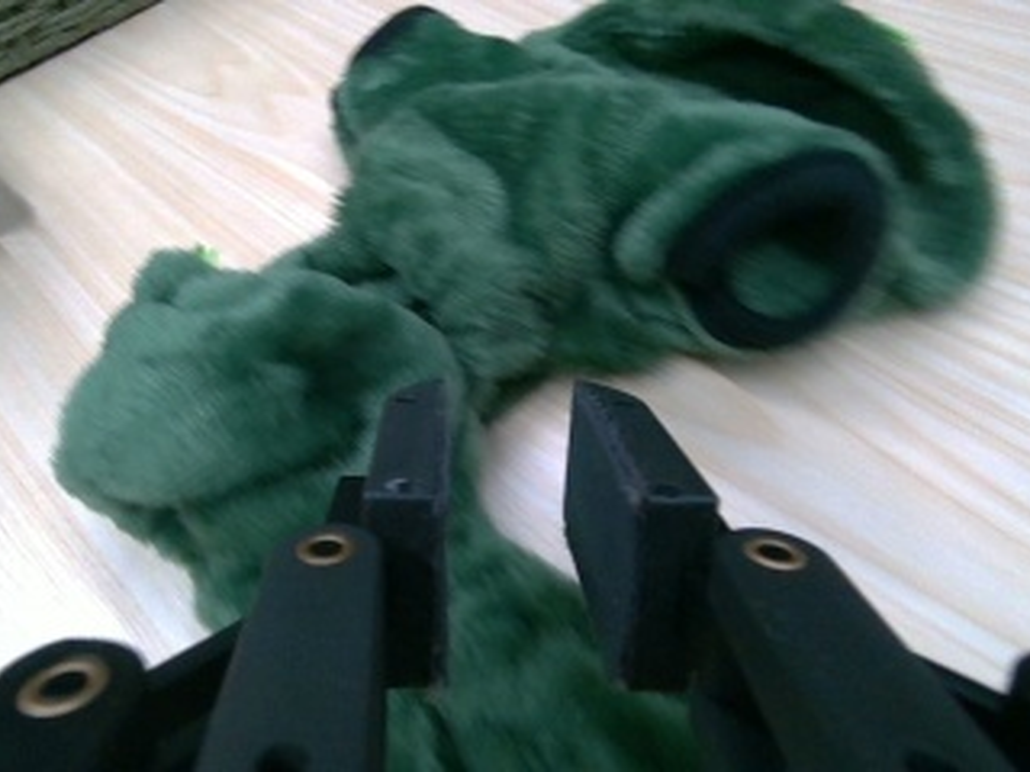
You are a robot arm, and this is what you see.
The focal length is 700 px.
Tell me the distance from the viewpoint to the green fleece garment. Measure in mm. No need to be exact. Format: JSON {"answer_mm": 151}
